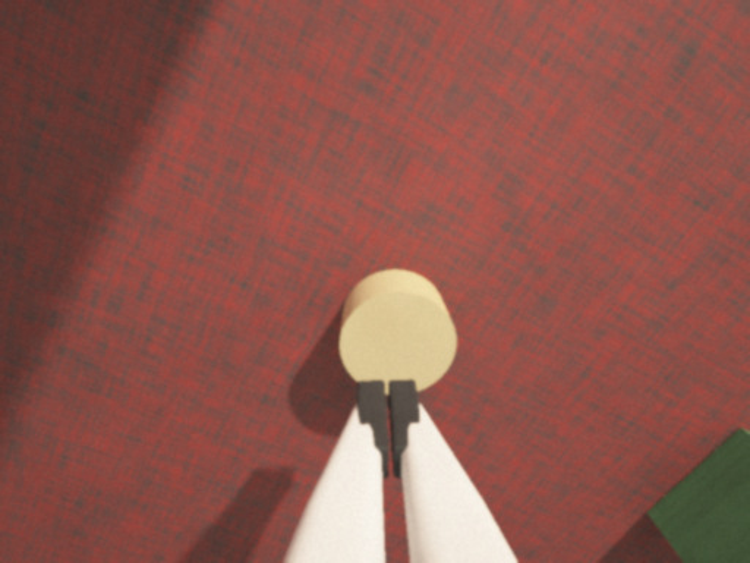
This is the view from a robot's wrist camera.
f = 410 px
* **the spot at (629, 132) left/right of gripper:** Right.
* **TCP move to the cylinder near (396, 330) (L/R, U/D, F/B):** Right by 0.2 inches / up by 0.4 inches / forward by 1.0 inches.
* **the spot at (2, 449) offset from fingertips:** Left by 7.7 inches / down by 2.7 inches / forward by 1.9 inches.
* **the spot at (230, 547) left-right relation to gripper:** Left.
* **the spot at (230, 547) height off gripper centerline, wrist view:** Down by 5.6 inches.
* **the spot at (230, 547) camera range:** 9.4 inches.
